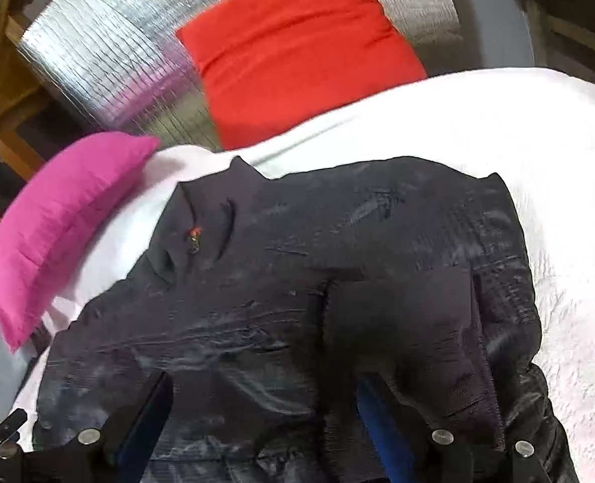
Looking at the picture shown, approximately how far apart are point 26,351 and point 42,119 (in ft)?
2.037

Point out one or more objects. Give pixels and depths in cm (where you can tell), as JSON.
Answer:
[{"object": "ribbed cuff", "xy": [408, 364], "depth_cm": 11.7}, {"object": "large dark quilted jacket", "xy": [297, 289], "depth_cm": 18.0}, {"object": "pale pink-white cover", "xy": [583, 239]}, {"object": "red pillow", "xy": [297, 39], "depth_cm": 45.7}, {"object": "silver foil panel", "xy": [107, 53], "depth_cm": 56.4}]

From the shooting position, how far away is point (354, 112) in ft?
1.173

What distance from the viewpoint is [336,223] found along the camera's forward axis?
0.209 metres

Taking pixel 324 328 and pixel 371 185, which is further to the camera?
pixel 371 185

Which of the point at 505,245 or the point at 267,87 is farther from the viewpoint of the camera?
the point at 267,87

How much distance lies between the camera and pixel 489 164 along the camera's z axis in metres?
0.209

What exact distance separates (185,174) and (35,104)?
2.115 feet

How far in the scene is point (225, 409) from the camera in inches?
5.45

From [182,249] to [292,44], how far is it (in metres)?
0.403

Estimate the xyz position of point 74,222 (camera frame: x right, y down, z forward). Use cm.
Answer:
(-29.6, -3.7, 34.1)

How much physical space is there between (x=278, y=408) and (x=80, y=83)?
0.896 meters

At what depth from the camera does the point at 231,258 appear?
0.243 metres

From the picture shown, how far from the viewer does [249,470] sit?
4.48 inches

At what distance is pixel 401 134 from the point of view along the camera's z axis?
0.947ft

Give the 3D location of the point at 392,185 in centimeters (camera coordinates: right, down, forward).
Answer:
(6.5, -3.9, 20.3)

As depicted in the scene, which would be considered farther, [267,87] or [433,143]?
[267,87]

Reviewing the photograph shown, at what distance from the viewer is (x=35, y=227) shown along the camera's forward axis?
31.1 cm
